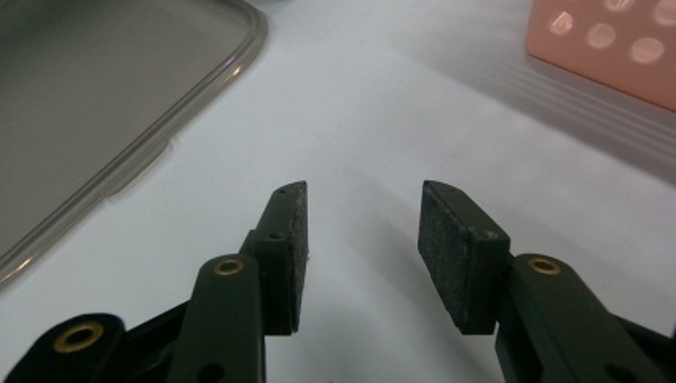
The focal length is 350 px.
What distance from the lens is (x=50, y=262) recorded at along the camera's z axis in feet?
0.560

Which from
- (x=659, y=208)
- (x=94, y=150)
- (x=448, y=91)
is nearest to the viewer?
(x=659, y=208)

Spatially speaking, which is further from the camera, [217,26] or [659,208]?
[217,26]

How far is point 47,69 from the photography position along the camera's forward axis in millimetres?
256

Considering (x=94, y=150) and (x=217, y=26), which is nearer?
(x=94, y=150)

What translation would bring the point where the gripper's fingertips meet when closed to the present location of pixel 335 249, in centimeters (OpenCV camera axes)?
(-0.9, 1.7, 2.6)

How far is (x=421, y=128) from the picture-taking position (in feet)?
0.508

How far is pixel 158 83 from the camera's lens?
0.213 meters

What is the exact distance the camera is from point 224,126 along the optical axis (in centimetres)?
18.6

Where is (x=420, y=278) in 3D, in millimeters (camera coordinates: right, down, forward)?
(30, 31, 125)

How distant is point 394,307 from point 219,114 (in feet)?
0.453

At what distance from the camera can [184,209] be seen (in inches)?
6.55

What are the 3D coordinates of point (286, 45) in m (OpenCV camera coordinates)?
(-0.030, -0.086, 0.205)

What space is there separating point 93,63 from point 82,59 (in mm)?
14

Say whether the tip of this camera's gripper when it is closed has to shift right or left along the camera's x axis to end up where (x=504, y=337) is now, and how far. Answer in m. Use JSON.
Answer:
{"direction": "right", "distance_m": 0.024}

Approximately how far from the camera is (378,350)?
4.62 inches

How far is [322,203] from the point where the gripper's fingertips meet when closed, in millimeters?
40

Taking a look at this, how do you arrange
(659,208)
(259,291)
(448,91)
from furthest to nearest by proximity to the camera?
1. (448,91)
2. (659,208)
3. (259,291)

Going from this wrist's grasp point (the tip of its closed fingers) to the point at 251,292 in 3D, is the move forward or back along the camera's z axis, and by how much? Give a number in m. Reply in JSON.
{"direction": "back", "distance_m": 0.051}

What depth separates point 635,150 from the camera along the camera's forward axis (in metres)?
0.127

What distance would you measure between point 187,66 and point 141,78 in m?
0.034

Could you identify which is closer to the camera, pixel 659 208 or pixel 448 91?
pixel 659 208

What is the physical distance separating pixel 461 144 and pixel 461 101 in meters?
0.024

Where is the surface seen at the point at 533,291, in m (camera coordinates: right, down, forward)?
(0.034, 0.018, 0.060)

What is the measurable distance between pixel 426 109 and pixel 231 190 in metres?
0.099

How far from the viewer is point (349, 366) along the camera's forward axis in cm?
11.7
